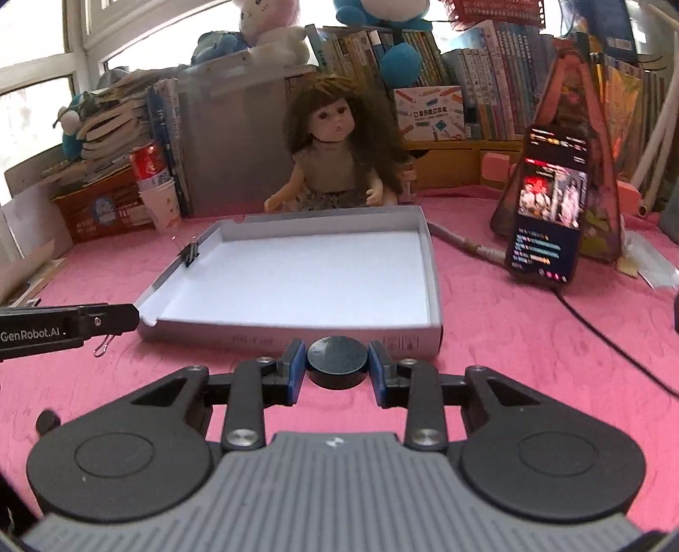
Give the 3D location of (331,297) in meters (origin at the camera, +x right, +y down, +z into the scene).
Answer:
(-0.006, 0.026, 0.321)

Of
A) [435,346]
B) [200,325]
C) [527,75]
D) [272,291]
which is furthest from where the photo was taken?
[527,75]

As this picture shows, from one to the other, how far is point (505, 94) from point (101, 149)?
0.82 m

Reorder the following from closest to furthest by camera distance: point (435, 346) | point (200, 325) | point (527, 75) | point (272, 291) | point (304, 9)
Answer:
point (435, 346) → point (200, 325) → point (272, 291) → point (527, 75) → point (304, 9)

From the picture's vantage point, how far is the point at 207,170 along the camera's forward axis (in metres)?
0.57

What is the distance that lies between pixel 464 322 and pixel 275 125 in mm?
463

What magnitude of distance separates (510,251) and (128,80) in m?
0.71

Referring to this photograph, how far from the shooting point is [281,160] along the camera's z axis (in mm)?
549

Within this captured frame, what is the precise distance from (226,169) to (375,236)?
0.34 m

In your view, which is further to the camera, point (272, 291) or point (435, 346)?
point (272, 291)

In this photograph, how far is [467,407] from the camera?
3.19 inches

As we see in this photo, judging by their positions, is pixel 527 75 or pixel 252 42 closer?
pixel 527 75

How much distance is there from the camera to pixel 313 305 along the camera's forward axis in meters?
0.31

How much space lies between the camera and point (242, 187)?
22.75 inches

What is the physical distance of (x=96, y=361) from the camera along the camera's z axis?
0.27 meters

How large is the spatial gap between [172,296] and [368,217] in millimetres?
272

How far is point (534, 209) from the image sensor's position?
278 mm

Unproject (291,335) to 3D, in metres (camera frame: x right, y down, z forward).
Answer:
(-0.036, 0.050, 0.243)

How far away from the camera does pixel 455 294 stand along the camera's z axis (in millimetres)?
299

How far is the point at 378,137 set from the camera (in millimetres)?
441

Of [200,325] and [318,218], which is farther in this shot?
[318,218]

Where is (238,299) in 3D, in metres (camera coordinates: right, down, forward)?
(-0.108, 0.031, 0.337)

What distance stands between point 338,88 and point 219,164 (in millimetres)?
296
